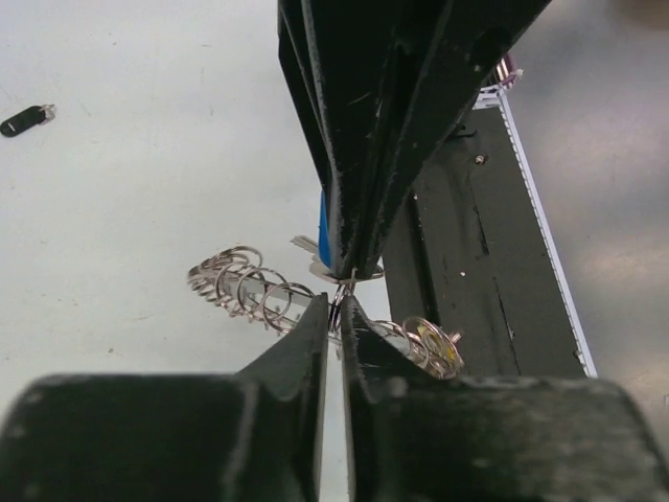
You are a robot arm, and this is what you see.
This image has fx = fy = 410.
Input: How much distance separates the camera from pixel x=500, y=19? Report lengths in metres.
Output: ~0.074 metres
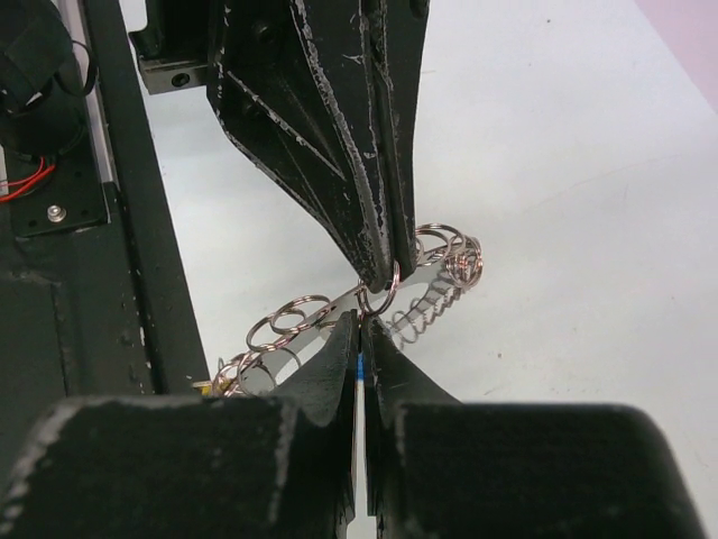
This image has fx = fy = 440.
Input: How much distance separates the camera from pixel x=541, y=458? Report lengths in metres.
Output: ~0.031 metres
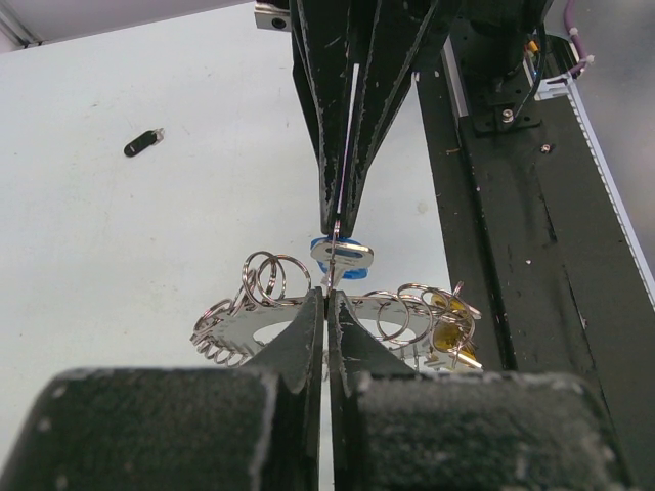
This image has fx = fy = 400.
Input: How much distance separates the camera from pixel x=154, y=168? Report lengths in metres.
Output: ~0.514 metres
